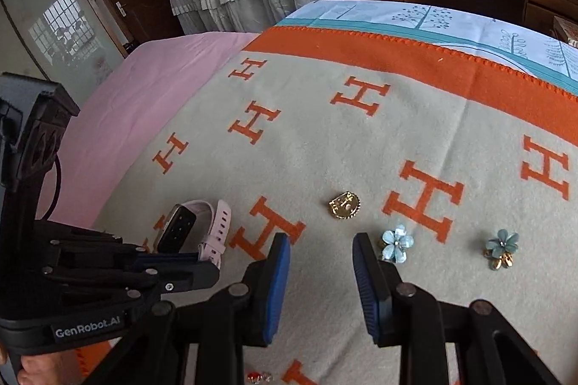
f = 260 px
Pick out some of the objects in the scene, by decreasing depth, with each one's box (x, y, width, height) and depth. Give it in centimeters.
pink strap smartwatch: [154, 200, 77, 69]; 17.7 cm
gold round brooch: [329, 191, 31, 28]; 16.7 cm
light blue flower earring: [382, 224, 32, 39]; 13.5 cm
light blue flower earring: [484, 229, 35, 41]; 11.3 cm

